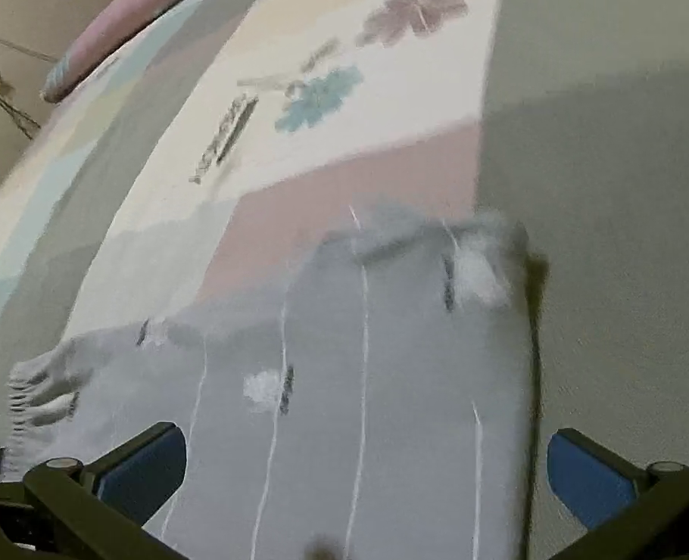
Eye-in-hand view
depth of the spot at [347, 433]
Use meters. A rough figure will do.
Answer: 0.19 meters.
What's the depth of the spot at [415, 291] in this frame, in meters? A rough figure will do.
Answer: 0.20 meters.
How far back from the lens is the spot at [472, 153], in meters? A rough figure will do.
Answer: 0.25 meters.
depth of the spot at [328, 251]
Use meters. A rough figure will do.
Answer: 0.23 meters.
Need to know the nearer one: the spot at [572, 100] or the spot at [606, 382].
Answer: The spot at [606, 382].
Estimate how far from the lens the spot at [574, 47] is. Use meters. A rough figure will do.
Answer: 0.25 meters.
Can you estimate how far the spot at [328, 251] is from the spot at [572, 100], in meters? A rough figure will do.
Answer: 0.13 meters.
How far is it from the spot at [415, 291] over to the spot at [574, 47], in meters? A rough figure will do.
Answer: 0.16 meters.
